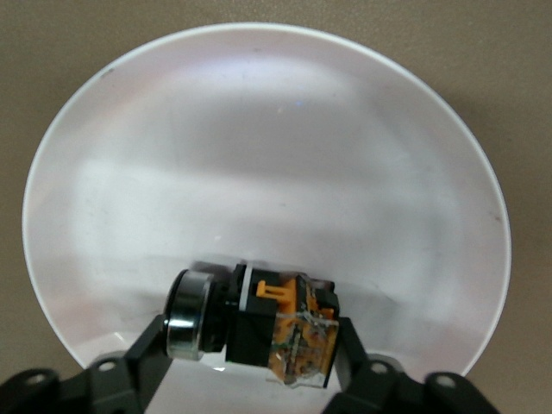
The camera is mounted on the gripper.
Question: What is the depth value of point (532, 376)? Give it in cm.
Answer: 15.6cm

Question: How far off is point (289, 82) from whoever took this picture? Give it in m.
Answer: 0.115m

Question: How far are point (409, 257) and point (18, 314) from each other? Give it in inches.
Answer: 7.7in

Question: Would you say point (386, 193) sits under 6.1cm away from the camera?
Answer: No

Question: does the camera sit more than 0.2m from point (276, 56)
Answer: No

